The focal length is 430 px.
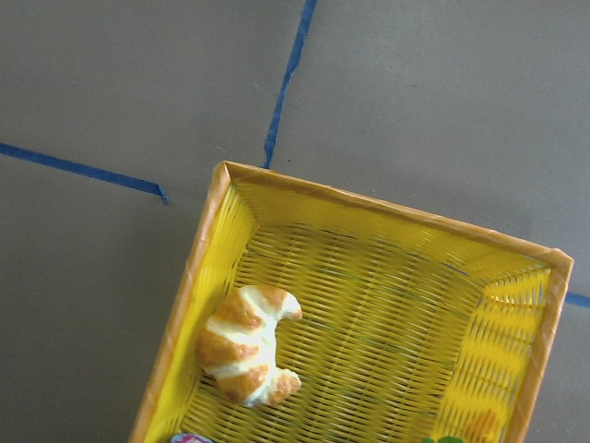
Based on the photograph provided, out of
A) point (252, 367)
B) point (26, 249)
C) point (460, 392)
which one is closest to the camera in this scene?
point (252, 367)

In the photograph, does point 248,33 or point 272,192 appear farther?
point 248,33

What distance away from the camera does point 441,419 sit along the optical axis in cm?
37.6

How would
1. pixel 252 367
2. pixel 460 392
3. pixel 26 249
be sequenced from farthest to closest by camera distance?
pixel 26 249 → pixel 460 392 → pixel 252 367

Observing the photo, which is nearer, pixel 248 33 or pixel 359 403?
pixel 359 403

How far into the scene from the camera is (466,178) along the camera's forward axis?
39.6 centimetres

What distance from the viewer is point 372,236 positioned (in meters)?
0.375

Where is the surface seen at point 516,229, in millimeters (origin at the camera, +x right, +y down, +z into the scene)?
(204, 9, 394)

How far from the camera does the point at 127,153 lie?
0.398m

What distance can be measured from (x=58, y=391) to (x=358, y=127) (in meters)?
0.367

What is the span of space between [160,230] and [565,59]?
16.24 inches

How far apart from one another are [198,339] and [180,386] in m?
0.043

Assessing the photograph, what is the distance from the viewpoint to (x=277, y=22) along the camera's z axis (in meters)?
0.403

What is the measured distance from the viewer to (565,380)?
38.6cm

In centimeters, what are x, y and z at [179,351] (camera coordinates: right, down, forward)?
(-9.0, 10.1, 32.8)

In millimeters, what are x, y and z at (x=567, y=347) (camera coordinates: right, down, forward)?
(248, 116, 388)

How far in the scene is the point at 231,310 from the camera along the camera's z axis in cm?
34.3

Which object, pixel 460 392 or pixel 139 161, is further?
pixel 139 161

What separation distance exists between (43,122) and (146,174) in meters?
0.109

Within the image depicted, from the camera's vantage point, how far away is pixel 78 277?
39.2 cm

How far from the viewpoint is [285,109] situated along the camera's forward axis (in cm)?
39.9

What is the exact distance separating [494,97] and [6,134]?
0.459 metres

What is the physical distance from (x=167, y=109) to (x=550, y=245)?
0.378m
